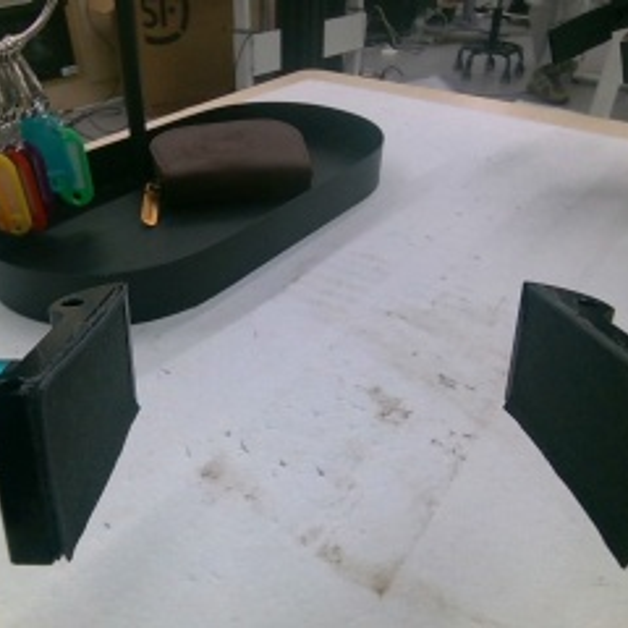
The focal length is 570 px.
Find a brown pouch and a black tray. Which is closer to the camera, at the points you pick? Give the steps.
Brown pouch: at (239, 160), depth ≈ 37.0 cm
Black tray: at (236, 244), depth ≈ 29.1 cm
Depths: 29.1 < 37.0
Closer: black tray
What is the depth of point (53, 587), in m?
0.165
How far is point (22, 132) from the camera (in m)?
0.307
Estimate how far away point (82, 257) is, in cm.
32.2
